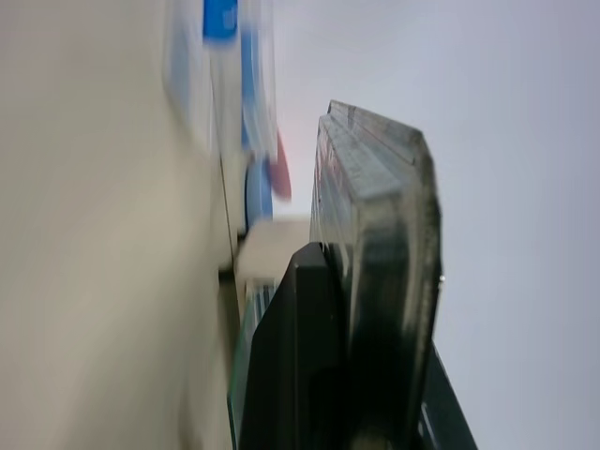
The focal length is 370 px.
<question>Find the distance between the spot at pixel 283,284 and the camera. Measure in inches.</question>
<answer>2.9 inches, roughly.</answer>
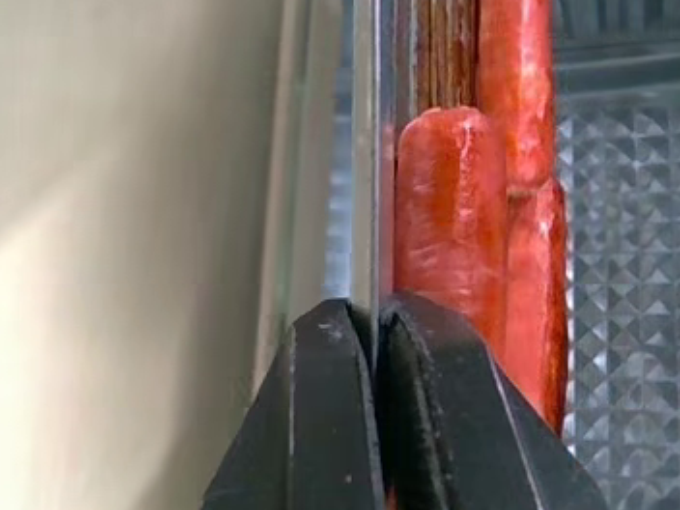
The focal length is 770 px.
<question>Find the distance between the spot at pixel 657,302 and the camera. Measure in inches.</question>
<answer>11.1 inches, roughly.</answer>
